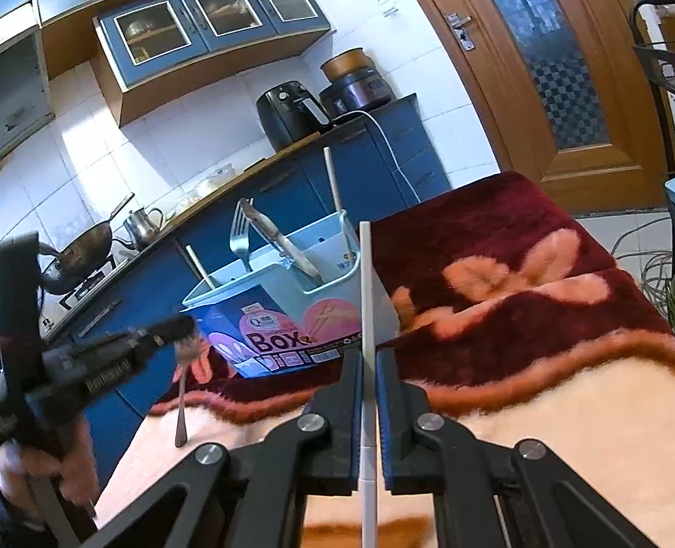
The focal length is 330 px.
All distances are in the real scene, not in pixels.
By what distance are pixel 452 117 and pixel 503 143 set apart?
273 mm

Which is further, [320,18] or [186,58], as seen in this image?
[320,18]

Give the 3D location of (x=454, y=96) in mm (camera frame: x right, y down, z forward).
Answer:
(516, -808, 1281)

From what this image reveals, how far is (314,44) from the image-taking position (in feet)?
4.994

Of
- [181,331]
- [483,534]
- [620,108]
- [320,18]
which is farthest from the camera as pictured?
[320,18]

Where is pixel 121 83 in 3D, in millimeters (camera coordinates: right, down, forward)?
(-763, -648, 826)

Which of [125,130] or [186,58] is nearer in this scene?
[186,58]

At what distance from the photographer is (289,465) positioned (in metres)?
0.063

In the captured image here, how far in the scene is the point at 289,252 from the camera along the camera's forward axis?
1.027 feet

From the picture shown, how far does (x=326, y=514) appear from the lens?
0.533 ft

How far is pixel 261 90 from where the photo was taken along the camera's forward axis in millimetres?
1479

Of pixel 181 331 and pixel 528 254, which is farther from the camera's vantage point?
pixel 528 254

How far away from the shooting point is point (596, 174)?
1016 millimetres

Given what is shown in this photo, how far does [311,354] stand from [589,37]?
1.405 meters

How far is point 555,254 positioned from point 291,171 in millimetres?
892

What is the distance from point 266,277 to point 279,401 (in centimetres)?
11.3

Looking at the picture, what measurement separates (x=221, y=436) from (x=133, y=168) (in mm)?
1265

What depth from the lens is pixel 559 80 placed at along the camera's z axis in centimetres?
92.1

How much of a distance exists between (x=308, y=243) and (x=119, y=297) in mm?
647

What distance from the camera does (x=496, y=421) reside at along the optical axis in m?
0.160

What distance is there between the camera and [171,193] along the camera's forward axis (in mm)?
1234

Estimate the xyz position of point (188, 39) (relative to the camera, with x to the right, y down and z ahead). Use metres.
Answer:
(-0.596, -0.896, 0.945)

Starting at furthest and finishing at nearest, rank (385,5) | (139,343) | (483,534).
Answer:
(385,5) → (139,343) → (483,534)
